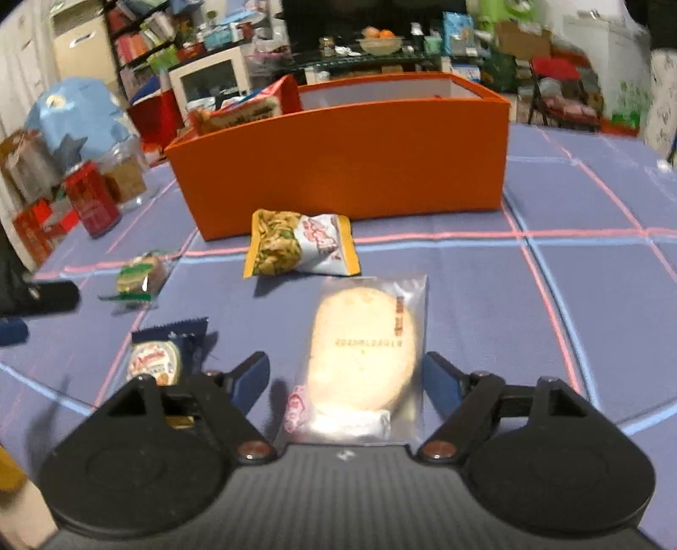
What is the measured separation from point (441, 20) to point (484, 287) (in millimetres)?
1619

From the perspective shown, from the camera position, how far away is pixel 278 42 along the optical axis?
4.430ft

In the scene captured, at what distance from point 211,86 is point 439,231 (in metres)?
1.783

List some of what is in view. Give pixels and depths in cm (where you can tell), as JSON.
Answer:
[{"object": "clear-wrapped round pastry", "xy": [364, 347]}, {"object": "orange box", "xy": [339, 169], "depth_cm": 23.1}, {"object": "green packet", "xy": [138, 277], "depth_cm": 23.0}, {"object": "yellow packet", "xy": [301, 243], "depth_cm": 21.5}]

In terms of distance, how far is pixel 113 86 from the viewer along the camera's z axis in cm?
141.3

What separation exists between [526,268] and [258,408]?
20.1 centimetres

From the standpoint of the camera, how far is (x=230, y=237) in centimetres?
28.2

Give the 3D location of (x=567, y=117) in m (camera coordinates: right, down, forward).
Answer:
(0.895, -0.672, 0.937)

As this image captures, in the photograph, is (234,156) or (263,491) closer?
(263,491)

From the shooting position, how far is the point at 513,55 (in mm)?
1126

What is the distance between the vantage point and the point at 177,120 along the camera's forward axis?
146.5 centimetres

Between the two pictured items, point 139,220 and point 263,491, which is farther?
point 139,220

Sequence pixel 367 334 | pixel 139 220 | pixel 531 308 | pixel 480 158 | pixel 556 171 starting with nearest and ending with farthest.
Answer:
pixel 367 334 < pixel 531 308 < pixel 480 158 < pixel 556 171 < pixel 139 220

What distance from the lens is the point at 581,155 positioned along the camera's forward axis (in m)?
0.342

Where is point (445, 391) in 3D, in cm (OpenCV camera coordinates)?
(3.5, 4.0, 10.6)

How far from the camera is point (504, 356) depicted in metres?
0.159

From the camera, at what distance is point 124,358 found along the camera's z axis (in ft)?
0.629

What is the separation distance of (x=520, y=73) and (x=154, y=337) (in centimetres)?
167.7
